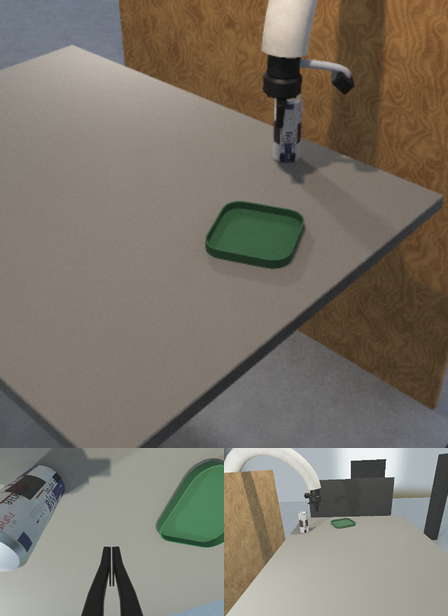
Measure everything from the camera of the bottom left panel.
> Is the separation between the tray and the tool tip below 10in? Yes or no?
yes
> From the wrist camera view, how far is the can from the fingertips? Round it. Use a full sentence.
Right now, the can is 3in from the gripper tips.
